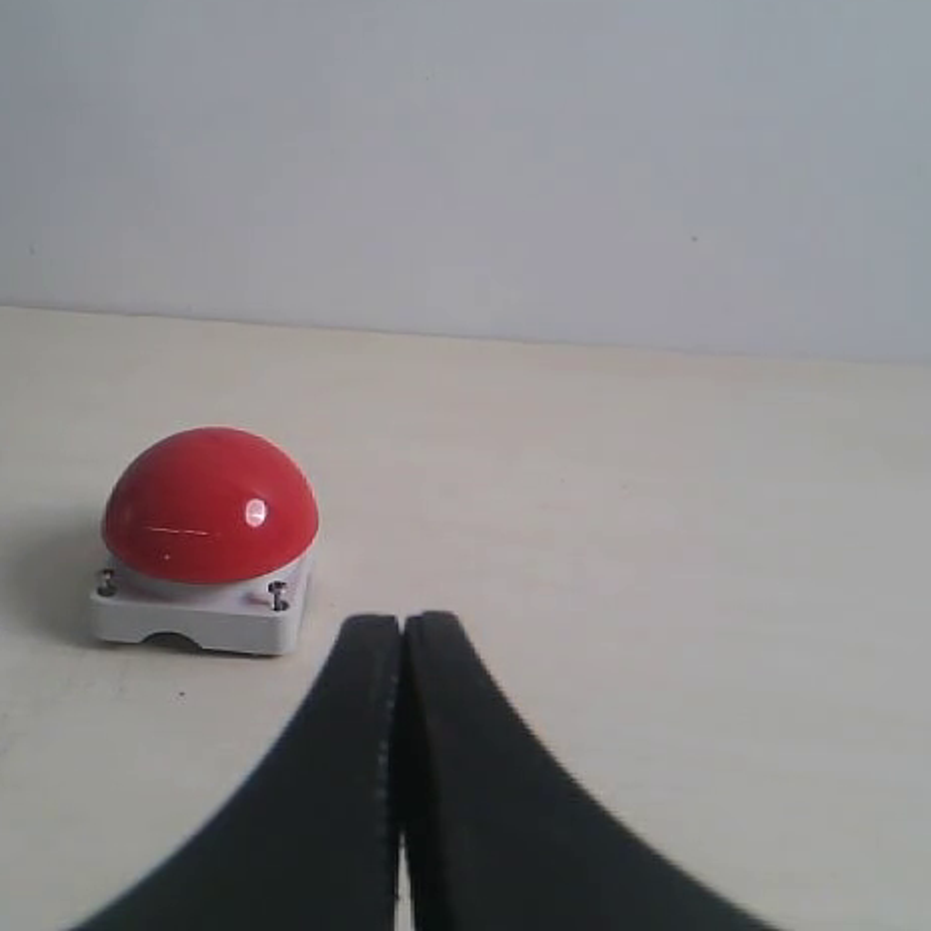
The span of the red button from edge to edge is 8.5 centimeters.
The red button sits 38.8 centimeters from the camera.
